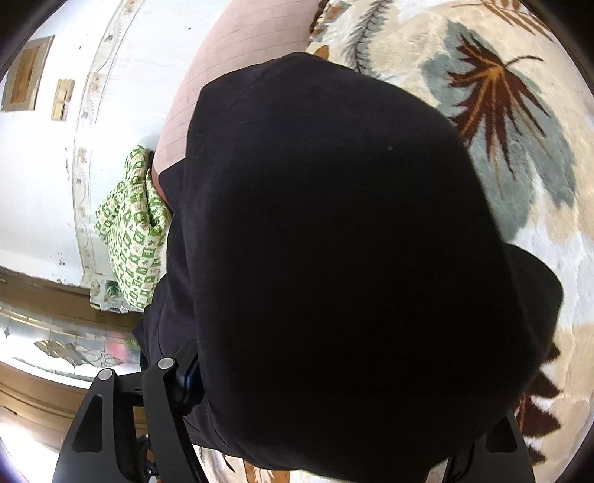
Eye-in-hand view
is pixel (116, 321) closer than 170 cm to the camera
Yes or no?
Yes.

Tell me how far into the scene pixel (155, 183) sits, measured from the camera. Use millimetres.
Approx. 559 mm.

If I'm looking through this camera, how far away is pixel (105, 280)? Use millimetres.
Approx. 888 mm.

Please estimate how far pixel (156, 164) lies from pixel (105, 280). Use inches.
Approx. 31.2 in.

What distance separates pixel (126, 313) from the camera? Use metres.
Approx. 1.016 m.

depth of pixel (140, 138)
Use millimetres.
Approx. 600 mm.

